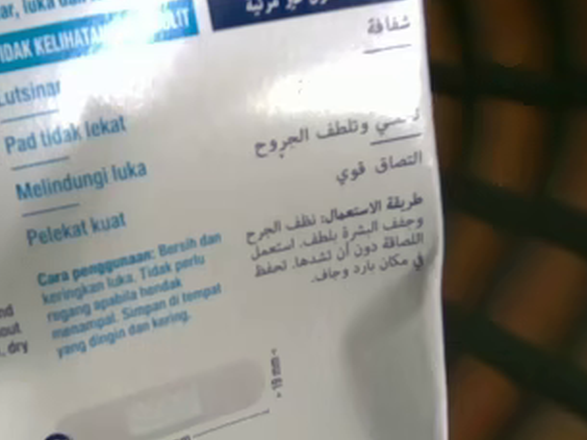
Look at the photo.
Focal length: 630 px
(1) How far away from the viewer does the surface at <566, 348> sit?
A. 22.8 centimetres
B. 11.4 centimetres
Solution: A.
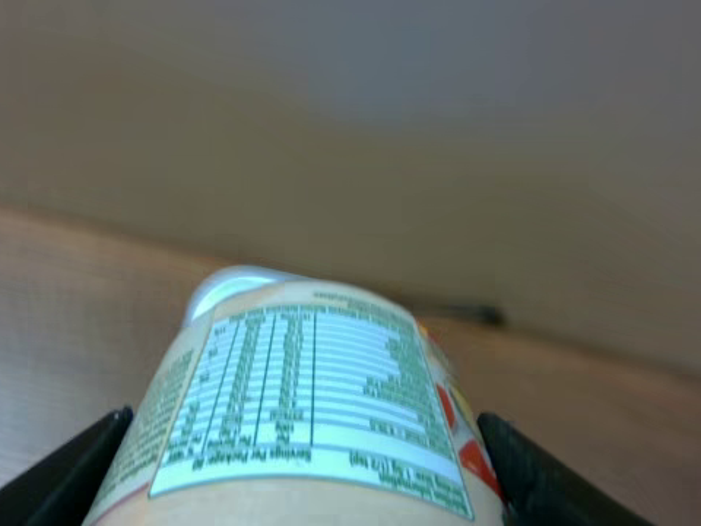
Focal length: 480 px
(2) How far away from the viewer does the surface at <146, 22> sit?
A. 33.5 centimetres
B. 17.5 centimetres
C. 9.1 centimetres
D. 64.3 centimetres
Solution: B.
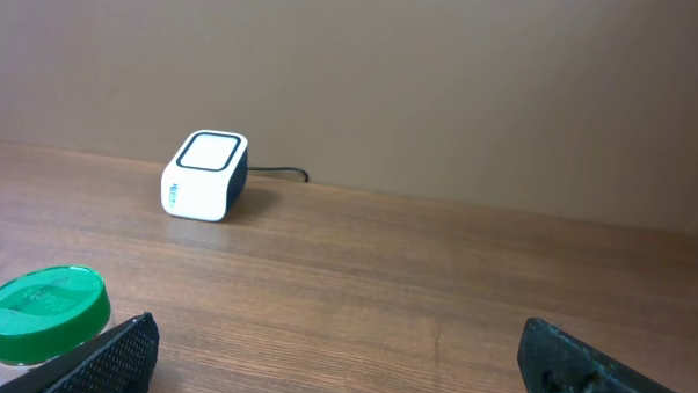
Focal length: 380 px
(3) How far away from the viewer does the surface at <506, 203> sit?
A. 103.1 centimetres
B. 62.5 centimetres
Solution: B.
